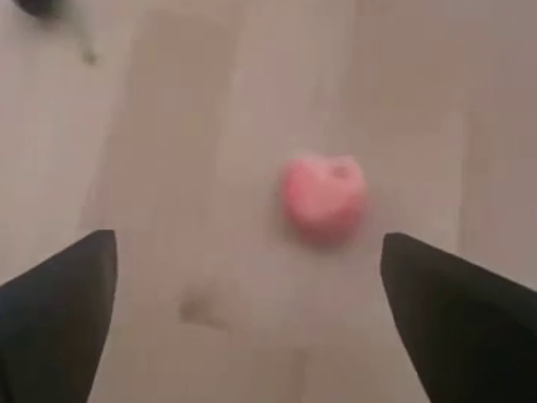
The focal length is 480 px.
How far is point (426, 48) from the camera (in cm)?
19.7
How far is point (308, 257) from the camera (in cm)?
17.5
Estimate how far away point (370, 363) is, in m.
0.16
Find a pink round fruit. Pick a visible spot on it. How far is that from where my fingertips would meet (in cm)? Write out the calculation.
Where the fingertips would meet: at (249, 268), depth ≈ 10.9 cm
Pink round fruit: at (324, 193), depth ≈ 15.4 cm
Forward = object depth − fingertip depth = 15.4 − 10.9 = 4.5 cm
Right of the fingertips ≈ 2.8 cm
Down from the fingertips ≈ -1.6 cm
Total distance = √(forward² + right² + down²) = √(4.5² + 2.8² + (-1.6)²) = 5.5 cm
